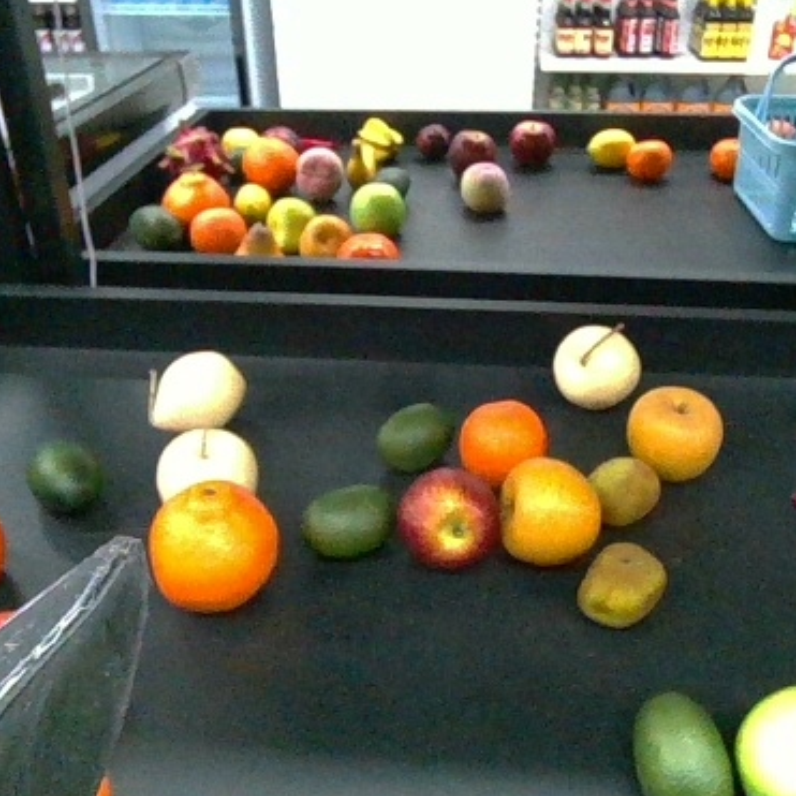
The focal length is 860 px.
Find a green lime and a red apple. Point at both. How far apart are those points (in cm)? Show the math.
Green lime: pixel (348, 520), depth ~ 69.7 cm
Red apple: pixel (449, 507), depth ~ 68.9 cm
Offset in the image plane ~ 8.3 cm
Depth offset = 69.7 - 68.9 = 0.8 cm
Total distance = sqrt(offset in the image plane**2 + depth offset**2) = sqrt(8.3**2 + 0.8**2) = 8.3 cm
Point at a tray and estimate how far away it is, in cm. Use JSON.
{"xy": [391, 721], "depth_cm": 58.0}
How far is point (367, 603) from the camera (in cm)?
66.5
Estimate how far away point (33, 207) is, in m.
1.049
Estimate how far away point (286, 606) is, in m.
0.662
